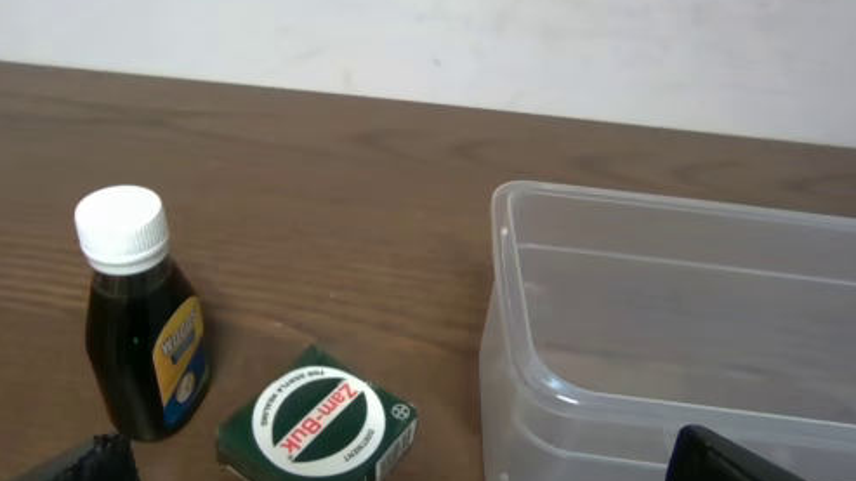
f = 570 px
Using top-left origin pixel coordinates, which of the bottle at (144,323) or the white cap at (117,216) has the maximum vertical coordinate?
The bottle.

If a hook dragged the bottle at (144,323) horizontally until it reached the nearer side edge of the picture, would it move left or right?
Left.

